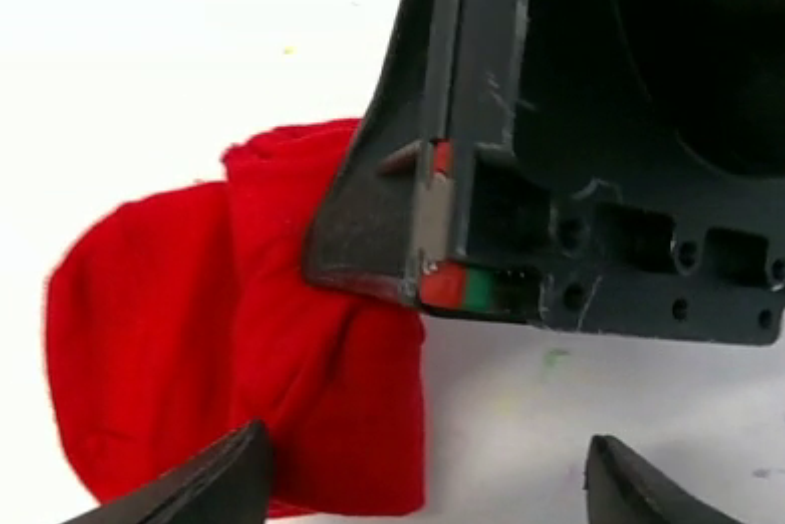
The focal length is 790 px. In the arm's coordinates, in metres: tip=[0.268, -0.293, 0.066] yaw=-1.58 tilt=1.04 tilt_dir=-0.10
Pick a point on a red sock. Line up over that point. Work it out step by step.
Red sock: at (187, 326)
Spot straight below the gripper: (415, 453)
Gap right in the picture ≈ -0.053 m
Gap up in the picture ≈ 0.030 m
Picture right, in the arm's axes = (cos(yaw), sin(yaw)) = (cos(-1.58), sin(-1.58)) = (-0.009, -1.000)
Picture up, in the arm's axes = (-sin(yaw), cos(yaw)) = (1.000, -0.009)
Move = gap right * picture right + gap up * picture up = -0.053 * (-0.009, -1.000) + 0.030 * (1.000, -0.009) = (0.030, 0.053) m
New position = tip + move = (0.268, -0.293) + (0.030, 0.053) = (0.298, -0.240) m
Distance to move = sqrt(0.030^2 + 0.053^2) = 0.061 m
Lined up before the move (within 0.02 m)? 0.061 >= 0.02, so no
